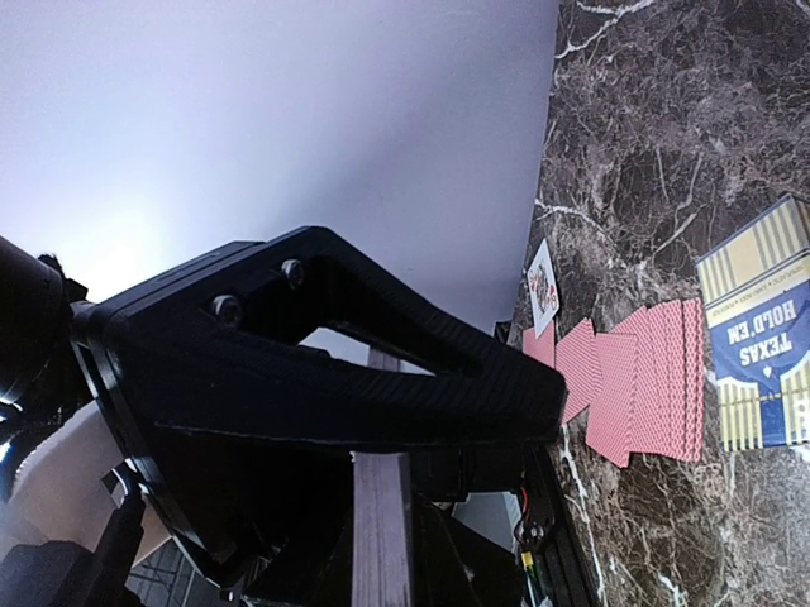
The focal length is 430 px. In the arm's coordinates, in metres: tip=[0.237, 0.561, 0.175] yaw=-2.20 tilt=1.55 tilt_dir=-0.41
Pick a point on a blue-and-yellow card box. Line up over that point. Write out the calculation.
Blue-and-yellow card box: at (754, 277)
Where the gripper would land: (395, 524)
Gap right in the picture ≈ 0.038 m
Gap up in the picture ≈ 0.070 m
Picture right, in the arm's axes = (cos(yaw), sin(yaw)) = (cos(-2.20), sin(-2.20)) = (-0.589, -0.808)
Picture up, in the arm's axes = (-sin(yaw), cos(yaw)) = (0.808, -0.589)
Move = gap right × picture right + gap up × picture up = 0.038 × (-0.589, -0.808) + 0.070 × (0.808, -0.589) = (0.034, -0.072) m
Goal = tip + move = (0.237, 0.561) + (0.034, -0.072) = (0.271, 0.489) m
Length of the move = √(0.034² + (-0.072)²) = 0.080 m
Lined up to begin with (within 0.02 m)? 0.080 ≥ 0.02, so no
